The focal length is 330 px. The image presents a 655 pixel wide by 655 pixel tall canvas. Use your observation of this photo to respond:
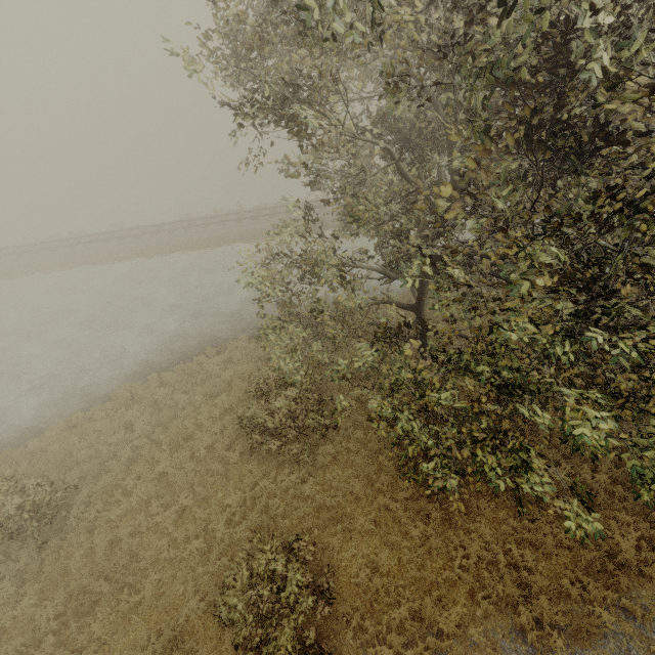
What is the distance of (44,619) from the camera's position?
330 inches

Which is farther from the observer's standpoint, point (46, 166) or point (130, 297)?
point (46, 166)

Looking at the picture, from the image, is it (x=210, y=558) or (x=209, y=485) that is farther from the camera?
(x=209, y=485)

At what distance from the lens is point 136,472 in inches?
445

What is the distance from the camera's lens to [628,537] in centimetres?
824

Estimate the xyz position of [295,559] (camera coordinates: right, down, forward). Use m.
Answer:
(-0.71, 5.08, 7.18)

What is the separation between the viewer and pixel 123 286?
23.1m

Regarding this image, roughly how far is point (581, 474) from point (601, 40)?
428 inches

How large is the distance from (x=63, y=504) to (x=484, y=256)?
49.6ft

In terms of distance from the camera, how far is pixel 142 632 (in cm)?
796

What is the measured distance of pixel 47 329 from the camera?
65.8 feet

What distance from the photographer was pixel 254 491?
10492 mm

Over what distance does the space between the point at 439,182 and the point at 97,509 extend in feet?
48.4

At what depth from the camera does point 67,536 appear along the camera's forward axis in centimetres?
983

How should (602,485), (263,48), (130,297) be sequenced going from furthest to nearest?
(130,297)
(602,485)
(263,48)

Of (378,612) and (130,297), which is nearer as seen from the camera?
(378,612)

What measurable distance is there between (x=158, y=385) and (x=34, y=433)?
511 cm

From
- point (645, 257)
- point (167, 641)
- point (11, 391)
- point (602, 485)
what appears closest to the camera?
point (645, 257)

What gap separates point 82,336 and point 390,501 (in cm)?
1913

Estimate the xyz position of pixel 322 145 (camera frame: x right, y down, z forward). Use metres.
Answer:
(-0.09, -3.73, 6.72)

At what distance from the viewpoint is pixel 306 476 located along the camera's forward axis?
10.6 meters
